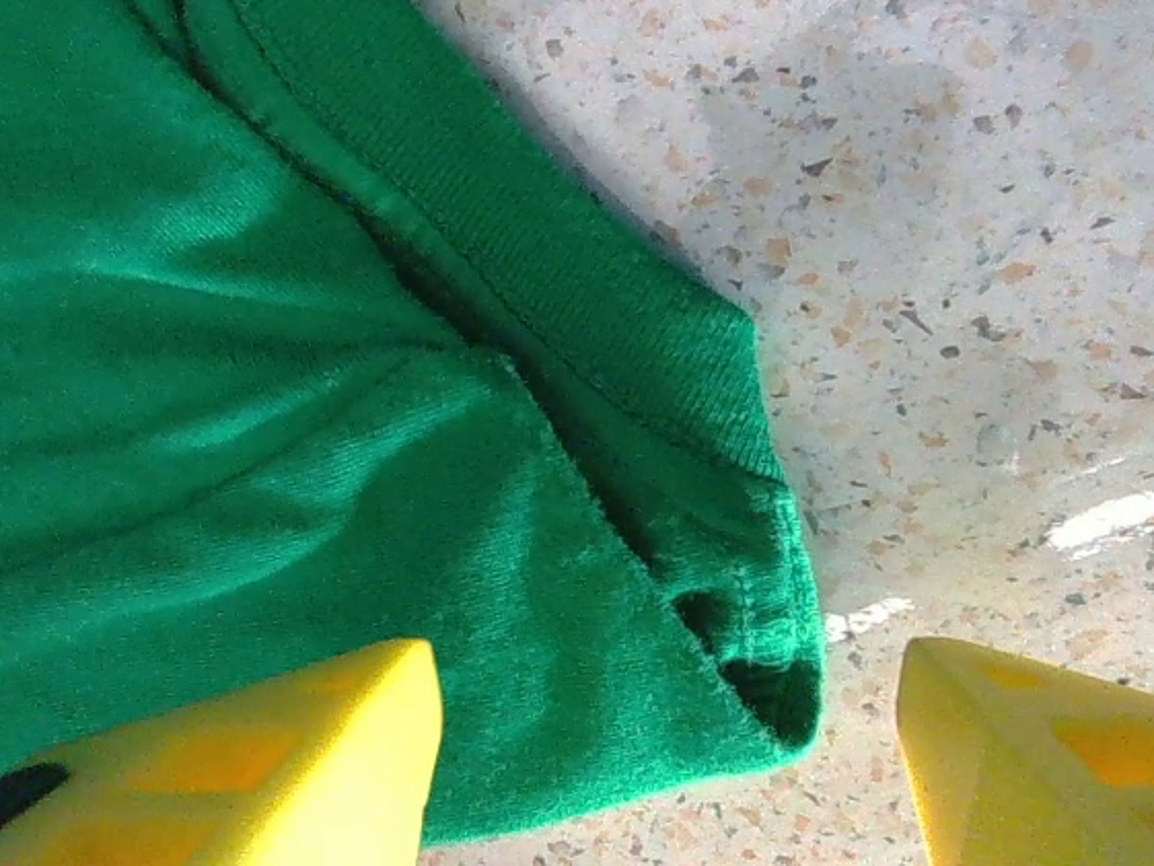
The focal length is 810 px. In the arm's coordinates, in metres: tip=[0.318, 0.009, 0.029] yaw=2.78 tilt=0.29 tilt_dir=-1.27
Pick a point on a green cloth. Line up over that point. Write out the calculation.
Green cloth: pixel (344, 381)
Where the gripper would land: (683, 624)
Offset right in the picture ≈ -0.045 m
Offset up in the picture ≈ 0.031 m
Picture right, in the arm's axes = (cos(yaw), sin(yaw)) = (cos(2.78), sin(2.78)) = (-0.935, 0.354)
Picture up, in the arm's axes = (-sin(yaw), cos(yaw)) = (-0.354, -0.935)
Move = offset right × picture right + offset up × picture up = -0.045 × (-0.935, 0.354) + 0.031 × (-0.354, -0.935) = (0.031, -0.045) m
New position = tip + move = (0.318, 0.009) + (0.031, -0.045) = (0.349, -0.036) m
Length of the move = √(0.031² + (-0.045)²) = 0.055 m
Already lined up (within 0.02 m)? 0.055 ≥ 0.02, so no
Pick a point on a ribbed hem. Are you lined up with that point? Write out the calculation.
Ribbed hem: pixel (297, 1)
Where the gripper would land: (683, 624)
Offset right in the picture ≈ -0.046 m
Offset up in the picture ≈ 0.078 m
Picture right, in the arm's axes = (cos(yaw), sin(yaw)) = (cos(2.78), sin(2.78)) = (-0.935, 0.354)
Picture up, in the arm's axes = (-sin(yaw), cos(yaw)) = (-0.354, -0.935)
Move = offset right × picture right + offset up × picture up = -0.046 × (-0.935, 0.354) + 0.078 × (-0.354, -0.935) = (0.015, -0.089) m
New position = tip + move = (0.318, 0.009) + (0.015, -0.089) = (0.333, -0.080) m
Length of the move = √(0.015² + (-0.089)²) = 0.090 m
Lined up (within 0.02 m)? 0.090 ≥ 0.02, so no
